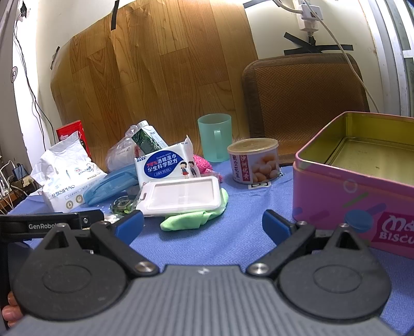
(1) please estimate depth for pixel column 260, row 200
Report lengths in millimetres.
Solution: about 234 mm
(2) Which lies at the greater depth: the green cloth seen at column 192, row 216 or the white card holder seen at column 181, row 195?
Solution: the white card holder
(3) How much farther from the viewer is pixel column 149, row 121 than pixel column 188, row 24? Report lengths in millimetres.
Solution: about 136 mm
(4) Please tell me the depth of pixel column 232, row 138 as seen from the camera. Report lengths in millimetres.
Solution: about 521 mm
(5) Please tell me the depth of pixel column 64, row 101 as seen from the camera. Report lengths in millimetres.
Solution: about 588 mm
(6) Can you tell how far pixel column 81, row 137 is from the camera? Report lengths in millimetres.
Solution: about 506 mm
